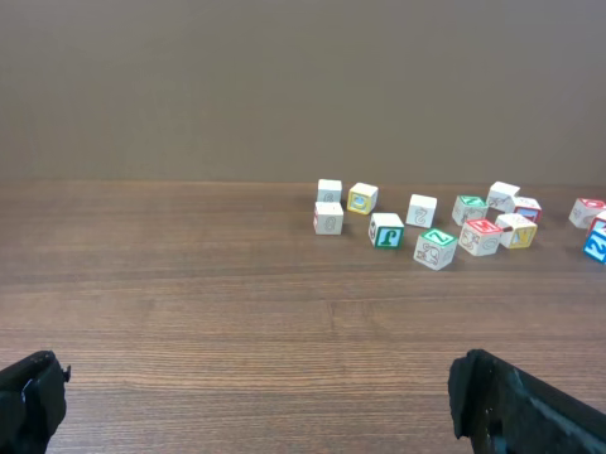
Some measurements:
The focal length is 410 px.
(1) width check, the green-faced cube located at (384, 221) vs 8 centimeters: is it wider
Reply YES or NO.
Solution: NO.
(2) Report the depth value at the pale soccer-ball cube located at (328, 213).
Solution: 47.6 centimeters.
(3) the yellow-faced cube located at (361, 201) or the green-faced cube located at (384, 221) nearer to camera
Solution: The green-faced cube.
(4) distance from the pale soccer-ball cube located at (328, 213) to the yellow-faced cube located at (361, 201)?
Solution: 7.9 centimeters.
